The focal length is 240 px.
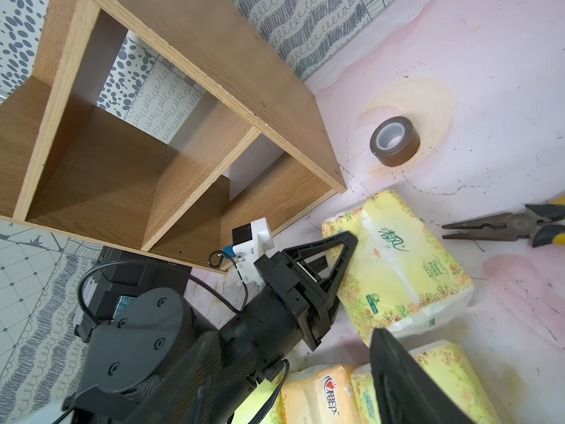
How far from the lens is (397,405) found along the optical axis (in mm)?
72

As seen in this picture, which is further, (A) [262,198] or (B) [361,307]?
(A) [262,198]

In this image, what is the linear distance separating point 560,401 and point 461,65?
330 mm

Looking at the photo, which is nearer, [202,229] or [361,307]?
[361,307]

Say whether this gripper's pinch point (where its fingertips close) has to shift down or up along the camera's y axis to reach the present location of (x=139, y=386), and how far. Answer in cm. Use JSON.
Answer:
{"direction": "down", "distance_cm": 4.1}

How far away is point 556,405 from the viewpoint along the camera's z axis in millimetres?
160

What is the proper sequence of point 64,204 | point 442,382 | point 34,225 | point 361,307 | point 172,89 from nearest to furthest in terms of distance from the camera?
1. point 442,382
2. point 361,307
3. point 34,225
4. point 64,204
5. point 172,89

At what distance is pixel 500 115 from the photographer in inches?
9.53

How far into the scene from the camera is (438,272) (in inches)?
7.63

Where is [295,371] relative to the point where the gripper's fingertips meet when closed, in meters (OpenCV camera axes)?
(0.013, 0.148, 0.222)

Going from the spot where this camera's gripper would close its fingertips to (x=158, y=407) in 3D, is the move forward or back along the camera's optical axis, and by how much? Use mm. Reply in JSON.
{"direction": "back", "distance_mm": 34}

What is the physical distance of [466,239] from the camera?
0.739ft

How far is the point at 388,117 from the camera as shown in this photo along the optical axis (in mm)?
347

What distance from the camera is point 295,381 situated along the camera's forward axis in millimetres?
266

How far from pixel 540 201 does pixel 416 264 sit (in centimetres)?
12.0

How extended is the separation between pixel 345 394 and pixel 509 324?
5.83 inches

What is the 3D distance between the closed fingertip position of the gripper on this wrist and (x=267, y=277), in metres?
0.118

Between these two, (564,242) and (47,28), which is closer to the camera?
(564,242)

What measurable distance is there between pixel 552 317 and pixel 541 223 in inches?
2.71

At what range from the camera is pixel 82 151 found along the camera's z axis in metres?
0.420

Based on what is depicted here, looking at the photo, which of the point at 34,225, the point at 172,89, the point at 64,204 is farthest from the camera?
the point at 172,89

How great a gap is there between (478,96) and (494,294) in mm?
209

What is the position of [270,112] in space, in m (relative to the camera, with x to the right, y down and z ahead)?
(-0.013, -0.110, 0.278)

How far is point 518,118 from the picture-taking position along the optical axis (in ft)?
0.753

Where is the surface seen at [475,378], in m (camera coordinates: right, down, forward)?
(0.141, 0.113, 0.168)

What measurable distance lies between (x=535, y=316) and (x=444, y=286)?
0.235 ft

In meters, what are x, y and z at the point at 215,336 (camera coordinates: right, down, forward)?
(-0.026, 0.046, 0.096)
